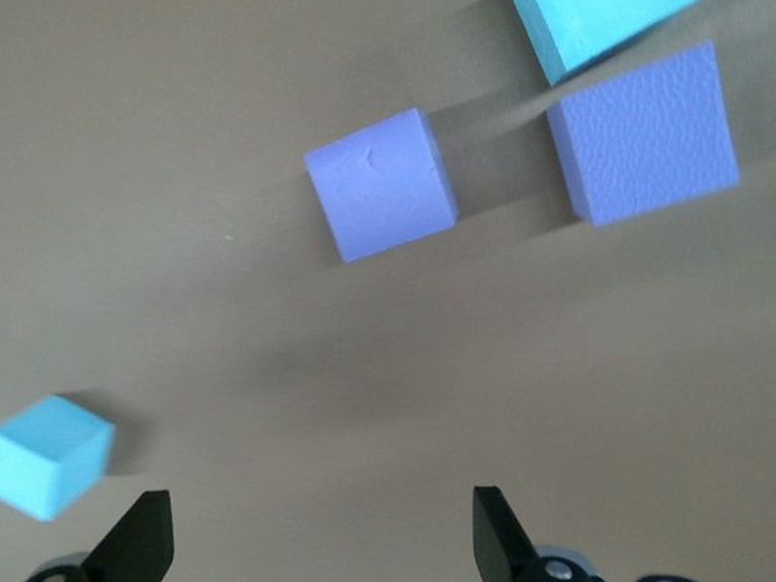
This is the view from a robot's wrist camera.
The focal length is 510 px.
Fingertips: closer than 40 cm to the purple block at [642, 137]? (Y/N)
Y
Straight-line distance, gripper fingertips to the blue block at [382, 184], in cm? Round it.
15
Robot: what's my move to the light blue cube at [574, 28] in my own frame, on all axes, in cm? Round it. Positive means left and up and forward.
(-11, +17, +7)
